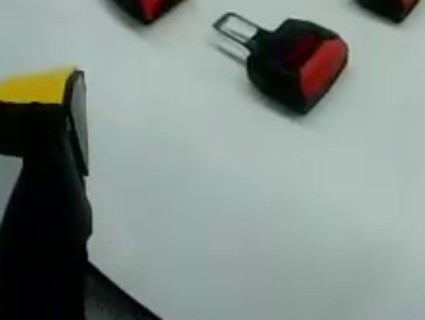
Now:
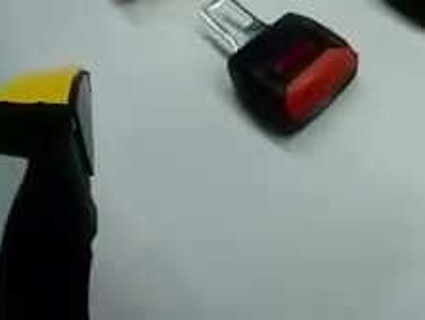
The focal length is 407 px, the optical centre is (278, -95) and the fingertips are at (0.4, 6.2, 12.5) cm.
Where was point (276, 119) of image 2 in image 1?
[293, 100]
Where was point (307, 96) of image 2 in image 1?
[314, 79]
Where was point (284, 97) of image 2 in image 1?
[299, 79]
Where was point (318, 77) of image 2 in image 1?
[321, 63]
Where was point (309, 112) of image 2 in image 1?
[316, 93]
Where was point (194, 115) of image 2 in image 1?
[221, 111]
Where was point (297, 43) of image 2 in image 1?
[300, 38]
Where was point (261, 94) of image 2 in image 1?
[279, 80]
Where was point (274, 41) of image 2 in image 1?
[281, 40]
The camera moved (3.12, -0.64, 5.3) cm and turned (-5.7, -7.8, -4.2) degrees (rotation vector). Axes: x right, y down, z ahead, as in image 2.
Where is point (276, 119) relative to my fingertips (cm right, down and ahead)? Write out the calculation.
In image 1: (293, 100)
Lens distortion: significant, but it mostly cancels in the depth
Corrected for the turn = (293, 100) rotated by (5.7, 7.8, 4.2) degrees = (335, 57)
Parallax in y = 57 - 119 = -62 px
Pixels from centre = 57 - (-95) = 152 px
Depth = (focal length * move down - pixels from centre * move ahead) / parallax = (407 * (-0.64) - 152 * 5.3) / (-62) = (-260.48 - 805.6) / (-62) = -1066.08 / (-62) = 17.2 cm
Right of the camera ~ -0.1 cm
Down from the camera ~ 10.0 cm
Offset = (right, down, depth) - fingertips = (-0.1, 10.0, 17.2) - (0.4, 6.2, 12.5) = (-0.5, 3.8, 4.7) cm
Between the fingers? no
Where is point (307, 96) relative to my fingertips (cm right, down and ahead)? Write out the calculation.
In image 1: (314, 79)
Lens distortion: significant, but it mostly cancels in the depth
Corrected for the turn = (314, 79) rotated by (5.7, 7.8, 4.2) degrees = (357, 40)
Parallax in y = 40 - 96 = -56 px
Pixels from centre = 40 - (-95) = 135 px
Depth = (focal length * move down - pixels from centre * move ahead) / parallax = (407 * (-0.64) - 135 * 5.3) / (-56) = (-260.48 - 715.5) / (-56) = -975.98 / (-56) = 17.4 cm
Right of the camera ~ 1.3 cm
Down from the camera ~ 8.9 cm
Offset = (right, down, depth) - fingertips = (1.3, 8.9, 17.4) - (0.4, 6.2, 12.5) = (0.9, 2.7, 4.9) cm
Between the fingers? no
